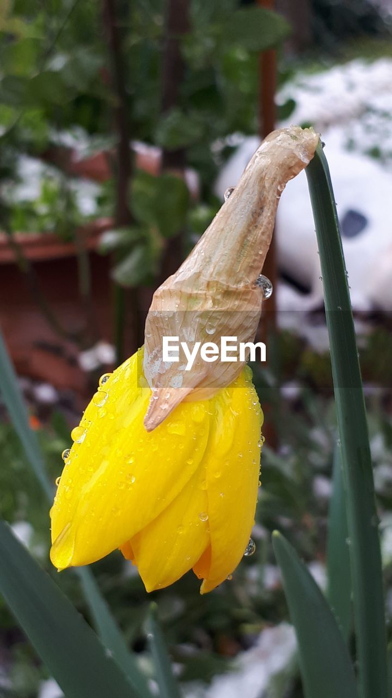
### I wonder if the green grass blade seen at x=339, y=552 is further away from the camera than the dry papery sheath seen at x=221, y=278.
yes

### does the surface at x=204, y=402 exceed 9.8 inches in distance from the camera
no

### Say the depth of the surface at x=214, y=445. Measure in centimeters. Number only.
13.9

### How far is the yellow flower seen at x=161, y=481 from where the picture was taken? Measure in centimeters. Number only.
13.6

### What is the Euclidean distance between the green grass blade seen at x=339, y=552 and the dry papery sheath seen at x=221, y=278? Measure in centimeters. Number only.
8.8

